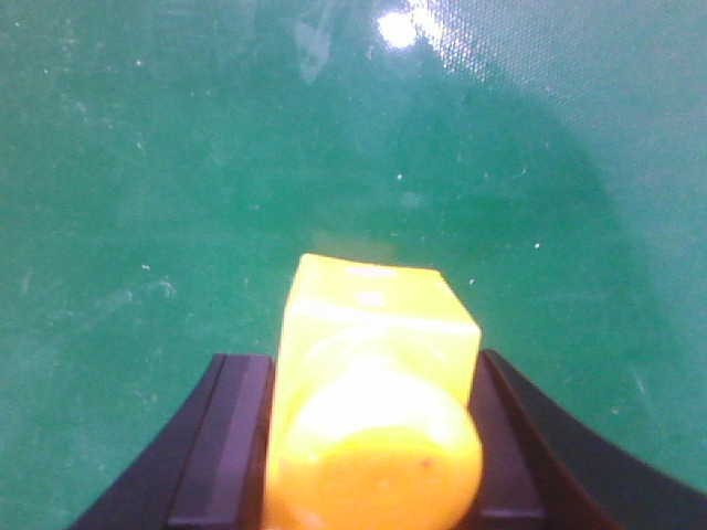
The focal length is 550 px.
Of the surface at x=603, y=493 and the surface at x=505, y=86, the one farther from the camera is the surface at x=505, y=86.
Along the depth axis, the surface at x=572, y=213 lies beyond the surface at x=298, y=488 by 3.9 inches.
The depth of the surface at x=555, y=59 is 6.9 inches.
